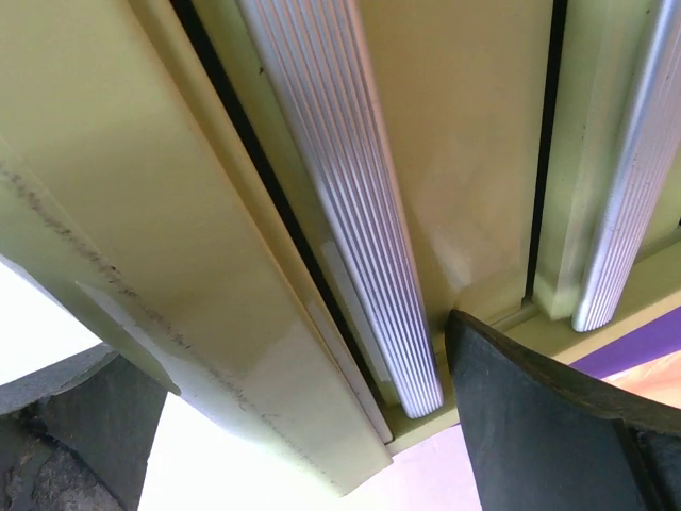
The 3D distance between the spot at pixel column 205, row 396 and the spot at pixel column 607, row 22 comes to 0.100 meters.
Of the spot at pixel column 533, row 311 and the spot at pixel column 205, row 396, the shallower in depth is the spot at pixel column 205, row 396.
Looking through the camera, the spot at pixel column 607, row 22 is about 0.080 meters away.
